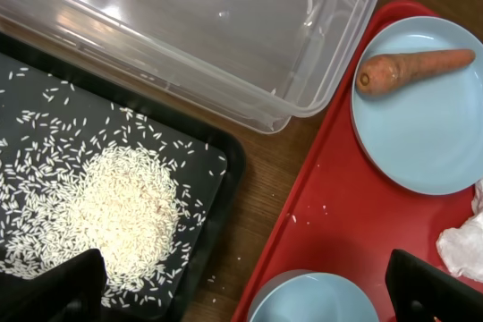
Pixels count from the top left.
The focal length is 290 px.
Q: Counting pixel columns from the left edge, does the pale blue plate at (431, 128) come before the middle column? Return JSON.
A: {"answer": "no"}
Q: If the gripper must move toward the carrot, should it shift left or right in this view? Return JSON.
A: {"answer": "right"}
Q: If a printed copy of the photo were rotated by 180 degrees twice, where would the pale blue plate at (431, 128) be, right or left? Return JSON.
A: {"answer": "right"}
